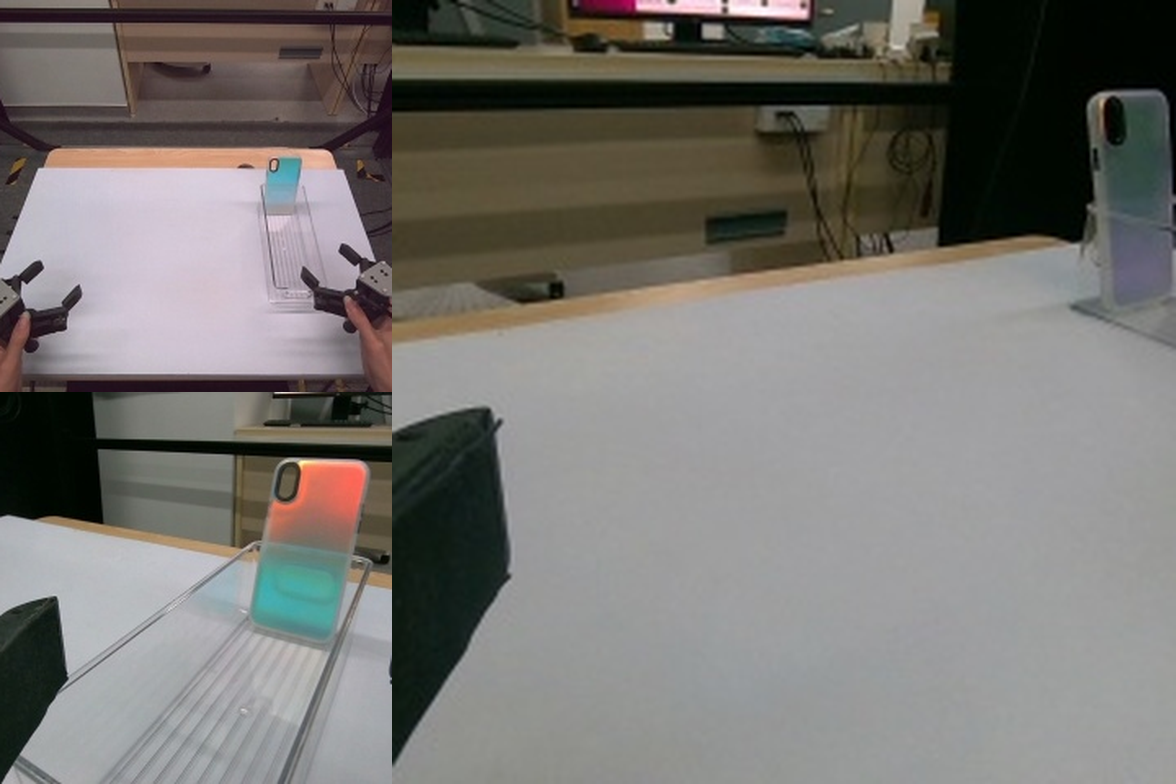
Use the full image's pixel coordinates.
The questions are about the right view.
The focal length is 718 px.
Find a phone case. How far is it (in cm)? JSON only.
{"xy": [1124, 192], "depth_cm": 48.0}
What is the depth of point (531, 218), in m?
1.449
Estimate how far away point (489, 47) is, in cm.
146.5
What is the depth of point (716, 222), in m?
1.648
